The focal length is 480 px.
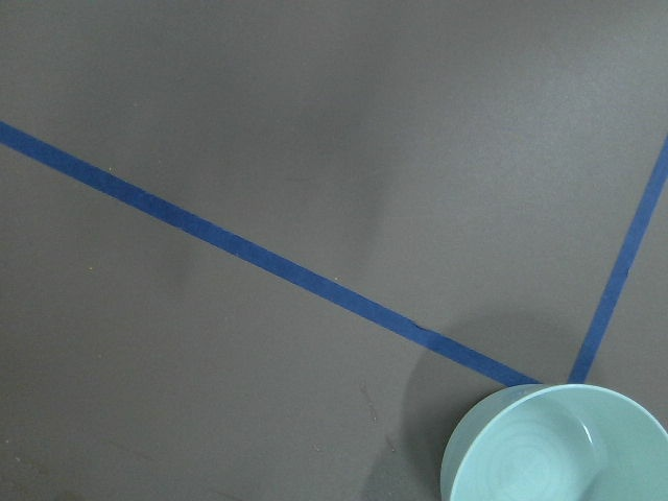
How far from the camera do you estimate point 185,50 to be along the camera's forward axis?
250 mm

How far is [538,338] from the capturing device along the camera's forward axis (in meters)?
0.270

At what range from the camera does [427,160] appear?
0.264 meters

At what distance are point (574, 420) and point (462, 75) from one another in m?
0.198

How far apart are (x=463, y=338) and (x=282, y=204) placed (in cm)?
12.3

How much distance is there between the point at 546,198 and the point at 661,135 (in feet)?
0.266

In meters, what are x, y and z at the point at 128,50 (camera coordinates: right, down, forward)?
(-0.105, -0.103, 0.247)

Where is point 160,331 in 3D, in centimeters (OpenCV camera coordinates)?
(-8.9, 4.0, 24.7)

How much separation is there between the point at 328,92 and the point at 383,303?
11.6 cm

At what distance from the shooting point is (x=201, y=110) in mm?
251

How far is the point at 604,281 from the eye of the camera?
0.275m

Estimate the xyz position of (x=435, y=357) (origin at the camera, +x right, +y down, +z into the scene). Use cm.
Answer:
(5.5, 5.7, 26.3)

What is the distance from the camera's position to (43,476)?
23.9 centimetres

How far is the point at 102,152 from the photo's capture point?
0.804 ft

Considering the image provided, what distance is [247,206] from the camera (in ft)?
0.829

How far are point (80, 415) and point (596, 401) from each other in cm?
25.6

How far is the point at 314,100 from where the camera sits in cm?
25.7

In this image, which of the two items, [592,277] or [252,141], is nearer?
[252,141]

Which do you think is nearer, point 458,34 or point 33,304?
point 33,304

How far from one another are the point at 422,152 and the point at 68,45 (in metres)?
0.190
